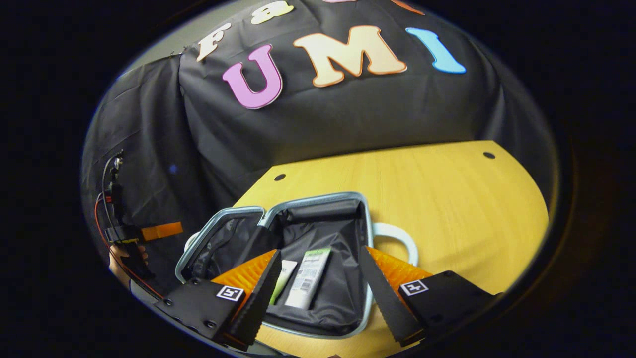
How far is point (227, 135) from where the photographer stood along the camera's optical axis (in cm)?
68.9

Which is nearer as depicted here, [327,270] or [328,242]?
[327,270]

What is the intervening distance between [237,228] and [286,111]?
51.8 centimetres

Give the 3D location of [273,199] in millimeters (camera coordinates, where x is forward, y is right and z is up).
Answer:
(552, -164, -64)

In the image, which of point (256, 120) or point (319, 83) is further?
point (256, 120)

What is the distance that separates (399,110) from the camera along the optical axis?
0.471 meters

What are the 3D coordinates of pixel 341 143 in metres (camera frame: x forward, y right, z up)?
(0.622, 0.093, 0.183)

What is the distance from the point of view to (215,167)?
0.782 meters

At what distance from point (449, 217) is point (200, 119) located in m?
1.149

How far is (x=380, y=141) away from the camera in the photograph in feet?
1.889

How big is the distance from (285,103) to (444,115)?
0.640m

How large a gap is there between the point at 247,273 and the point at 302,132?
0.616m

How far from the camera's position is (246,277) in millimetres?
86

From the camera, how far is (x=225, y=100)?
0.561m

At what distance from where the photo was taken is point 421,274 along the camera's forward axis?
2.97 inches

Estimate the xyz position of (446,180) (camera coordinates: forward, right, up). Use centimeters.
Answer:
(35.1, 37.4, 0.9)

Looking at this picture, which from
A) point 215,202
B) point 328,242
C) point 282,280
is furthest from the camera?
point 215,202

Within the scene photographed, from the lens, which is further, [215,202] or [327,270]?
[215,202]

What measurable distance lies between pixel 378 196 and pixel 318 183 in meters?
0.225

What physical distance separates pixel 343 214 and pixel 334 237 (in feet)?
0.207

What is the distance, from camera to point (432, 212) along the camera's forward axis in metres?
0.292

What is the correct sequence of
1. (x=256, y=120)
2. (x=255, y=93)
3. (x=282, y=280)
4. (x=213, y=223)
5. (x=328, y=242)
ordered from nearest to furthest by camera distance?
(x=282, y=280), (x=328, y=242), (x=213, y=223), (x=255, y=93), (x=256, y=120)

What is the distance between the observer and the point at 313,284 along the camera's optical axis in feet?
0.741
